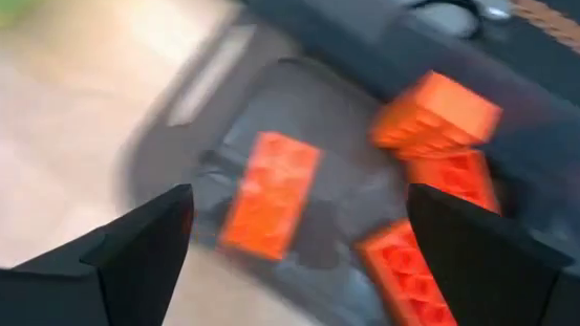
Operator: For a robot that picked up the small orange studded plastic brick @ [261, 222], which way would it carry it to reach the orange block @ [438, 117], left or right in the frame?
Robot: right
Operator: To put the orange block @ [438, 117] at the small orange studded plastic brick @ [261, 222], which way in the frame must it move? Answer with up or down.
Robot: down
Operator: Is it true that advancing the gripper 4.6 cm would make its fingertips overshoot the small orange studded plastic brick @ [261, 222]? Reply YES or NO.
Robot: YES
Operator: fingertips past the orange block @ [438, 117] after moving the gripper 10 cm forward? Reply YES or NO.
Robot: YES
